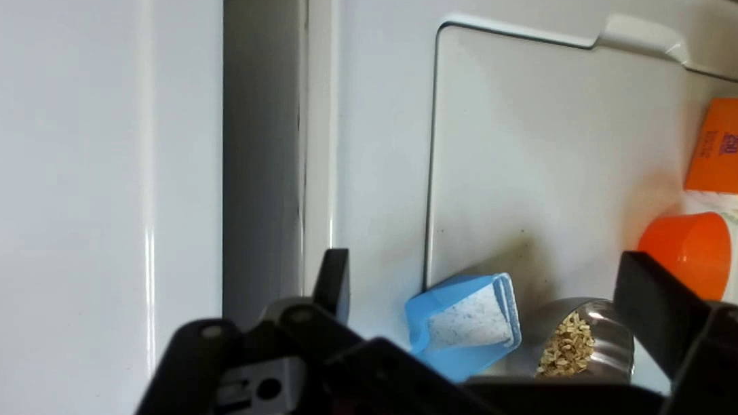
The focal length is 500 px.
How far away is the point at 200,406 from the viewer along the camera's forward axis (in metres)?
0.087

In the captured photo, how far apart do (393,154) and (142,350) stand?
0.192 m

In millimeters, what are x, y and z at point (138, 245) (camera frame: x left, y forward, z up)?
(121, 265, -20)

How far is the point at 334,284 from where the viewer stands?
0.133 metres

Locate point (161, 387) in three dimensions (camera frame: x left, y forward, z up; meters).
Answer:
(0.038, 0.092, -0.033)

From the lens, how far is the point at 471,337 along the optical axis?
1.176 feet

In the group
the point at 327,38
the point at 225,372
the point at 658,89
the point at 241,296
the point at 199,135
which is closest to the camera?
the point at 225,372

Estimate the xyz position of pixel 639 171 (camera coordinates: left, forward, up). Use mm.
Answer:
(-269, 487, 35)

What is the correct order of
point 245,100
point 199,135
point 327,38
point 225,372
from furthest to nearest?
point 245,100, point 327,38, point 199,135, point 225,372

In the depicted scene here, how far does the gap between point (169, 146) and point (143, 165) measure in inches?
0.64

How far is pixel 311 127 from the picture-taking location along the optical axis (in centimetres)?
32.8

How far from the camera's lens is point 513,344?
0.360 metres

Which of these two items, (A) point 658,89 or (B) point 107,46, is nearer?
(B) point 107,46

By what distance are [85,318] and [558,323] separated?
299 mm

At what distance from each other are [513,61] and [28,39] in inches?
12.18

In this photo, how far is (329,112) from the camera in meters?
0.312

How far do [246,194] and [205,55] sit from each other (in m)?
0.159

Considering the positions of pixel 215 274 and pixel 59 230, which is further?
pixel 215 274

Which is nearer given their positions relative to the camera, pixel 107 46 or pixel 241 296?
pixel 107 46

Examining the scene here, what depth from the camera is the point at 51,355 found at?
25.2 cm

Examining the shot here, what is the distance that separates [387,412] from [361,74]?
0.265 meters

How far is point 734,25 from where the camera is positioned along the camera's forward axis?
0.549 m

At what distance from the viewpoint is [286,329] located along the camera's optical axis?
11.1cm
